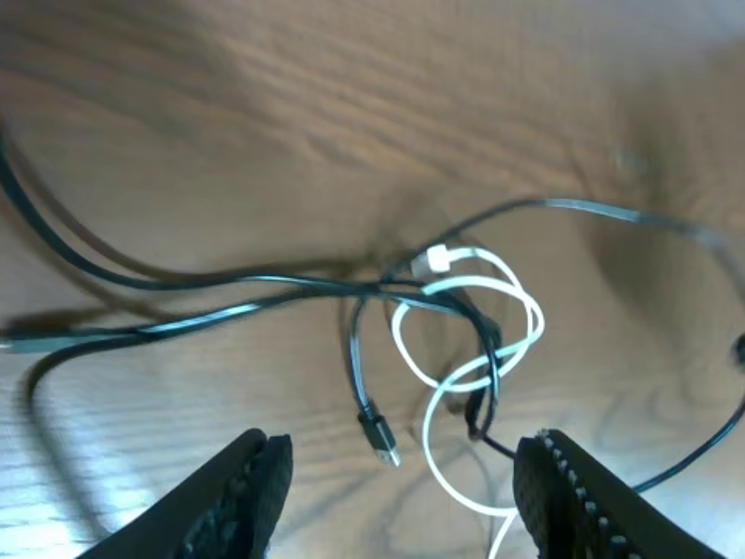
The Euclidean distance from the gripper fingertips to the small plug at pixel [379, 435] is eight inches.
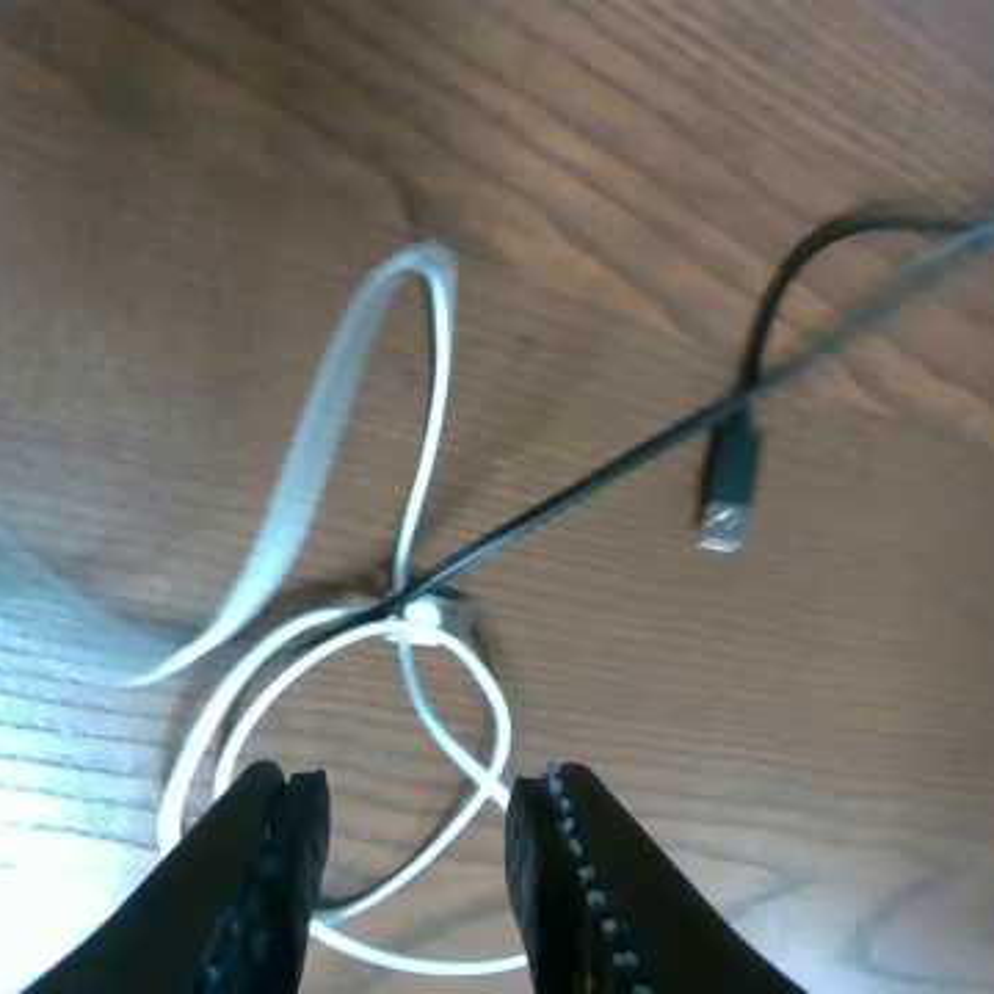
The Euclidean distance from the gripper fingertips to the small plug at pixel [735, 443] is nine inches.
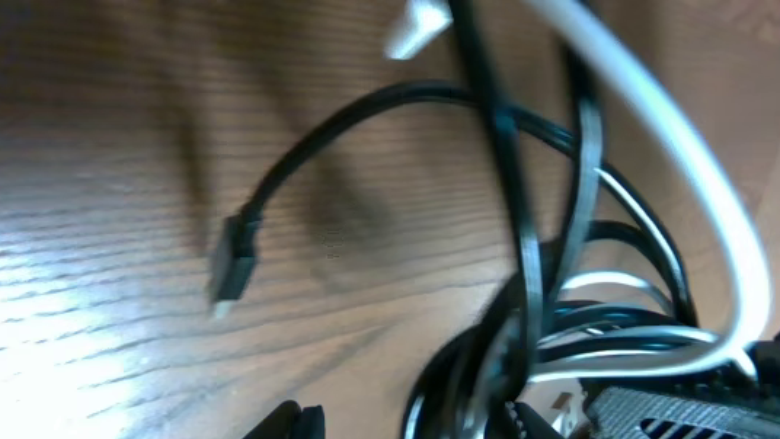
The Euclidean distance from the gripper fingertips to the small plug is four inches.
